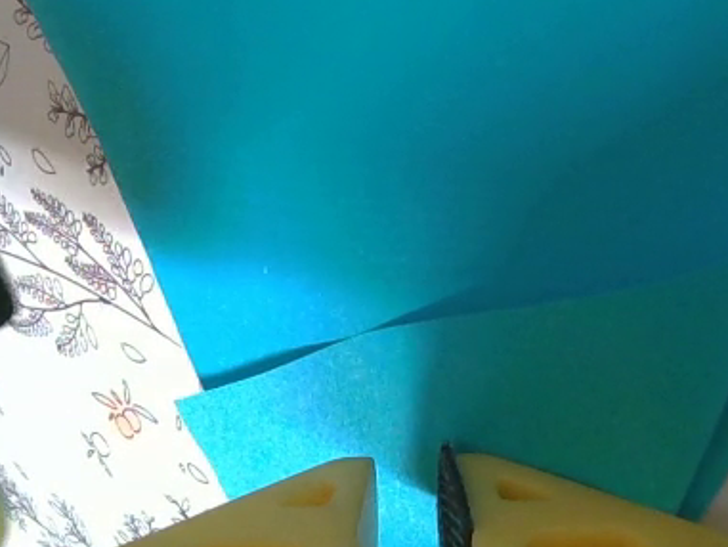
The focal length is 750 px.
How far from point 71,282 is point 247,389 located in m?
0.046

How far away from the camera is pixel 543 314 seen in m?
0.079

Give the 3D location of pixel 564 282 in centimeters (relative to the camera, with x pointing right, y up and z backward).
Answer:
(2.1, -0.1, -7.6)

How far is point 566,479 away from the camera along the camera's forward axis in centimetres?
8.4

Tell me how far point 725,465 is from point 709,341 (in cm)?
1.3

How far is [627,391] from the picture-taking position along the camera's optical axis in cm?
7.6

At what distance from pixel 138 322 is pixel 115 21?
0.165 feet

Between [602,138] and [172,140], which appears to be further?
[172,140]

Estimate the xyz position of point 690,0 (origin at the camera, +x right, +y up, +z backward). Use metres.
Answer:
(0.027, 0.023, -0.059)

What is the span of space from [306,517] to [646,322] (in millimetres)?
38

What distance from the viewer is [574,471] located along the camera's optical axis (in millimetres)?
84

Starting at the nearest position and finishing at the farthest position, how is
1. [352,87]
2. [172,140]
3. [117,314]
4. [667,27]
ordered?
[667,27] < [352,87] < [172,140] < [117,314]

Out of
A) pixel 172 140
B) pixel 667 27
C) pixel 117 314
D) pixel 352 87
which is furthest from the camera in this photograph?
pixel 117 314

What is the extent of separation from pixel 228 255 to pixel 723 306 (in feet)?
0.221

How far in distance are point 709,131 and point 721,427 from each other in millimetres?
29

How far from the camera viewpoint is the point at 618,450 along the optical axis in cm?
7.9

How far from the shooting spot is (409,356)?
94 mm

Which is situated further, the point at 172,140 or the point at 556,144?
the point at 172,140

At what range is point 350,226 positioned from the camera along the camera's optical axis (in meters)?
0.092

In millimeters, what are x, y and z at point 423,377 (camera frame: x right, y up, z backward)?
(7, -13, -93)

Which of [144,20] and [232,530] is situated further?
[144,20]

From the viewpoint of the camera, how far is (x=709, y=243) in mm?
65

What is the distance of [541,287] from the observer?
78mm
